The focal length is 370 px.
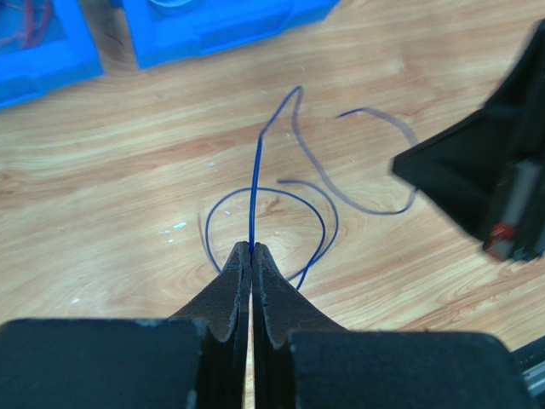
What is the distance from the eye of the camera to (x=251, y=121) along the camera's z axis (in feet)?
0.985

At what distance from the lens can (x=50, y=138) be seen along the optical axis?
0.841 feet

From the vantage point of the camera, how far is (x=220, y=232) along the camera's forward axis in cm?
28.8

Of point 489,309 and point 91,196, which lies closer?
point 91,196

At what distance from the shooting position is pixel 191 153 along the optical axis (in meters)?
0.285

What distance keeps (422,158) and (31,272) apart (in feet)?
0.882

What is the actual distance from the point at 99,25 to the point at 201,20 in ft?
0.303

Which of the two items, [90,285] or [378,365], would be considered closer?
[378,365]

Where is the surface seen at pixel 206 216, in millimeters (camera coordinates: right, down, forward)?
(-52, 10, 285)

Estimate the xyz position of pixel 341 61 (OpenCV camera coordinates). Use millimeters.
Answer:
(60, -126, 327)

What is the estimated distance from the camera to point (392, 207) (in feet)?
1.096

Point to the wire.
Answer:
(255, 192)

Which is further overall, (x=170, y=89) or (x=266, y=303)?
(x=170, y=89)

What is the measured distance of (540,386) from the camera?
1.213 ft

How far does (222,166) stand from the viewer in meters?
0.291

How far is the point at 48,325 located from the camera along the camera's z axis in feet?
0.105

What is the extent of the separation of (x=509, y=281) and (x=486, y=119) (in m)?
0.261

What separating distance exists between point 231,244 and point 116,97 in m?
0.142
